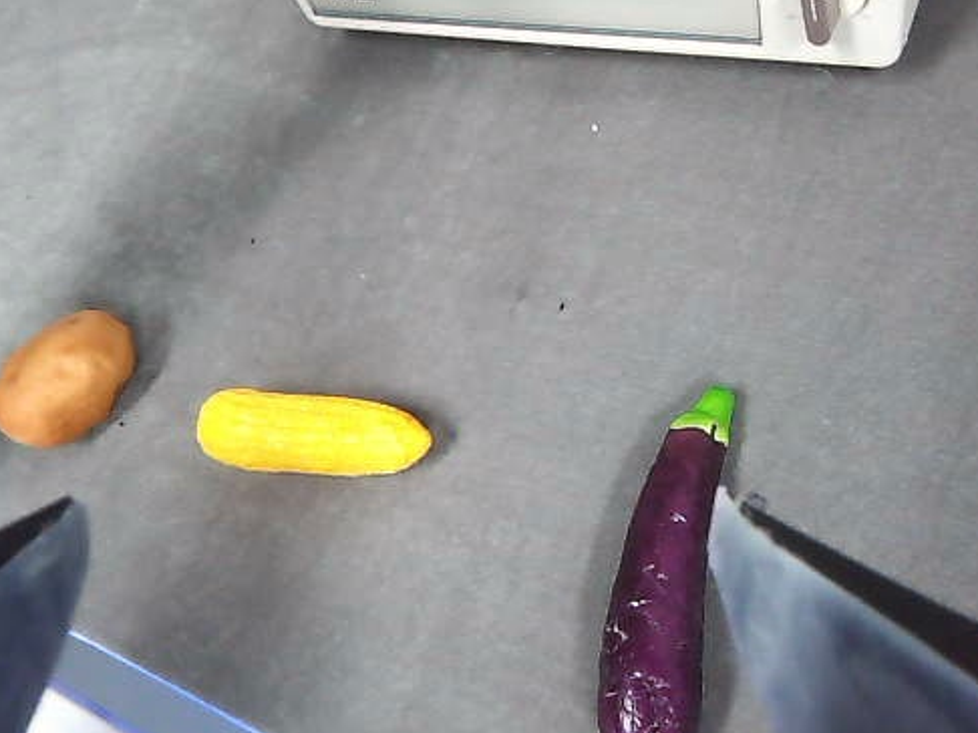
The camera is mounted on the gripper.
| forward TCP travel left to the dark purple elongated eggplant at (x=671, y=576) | 0.20 m |
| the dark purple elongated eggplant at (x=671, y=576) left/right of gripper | right |
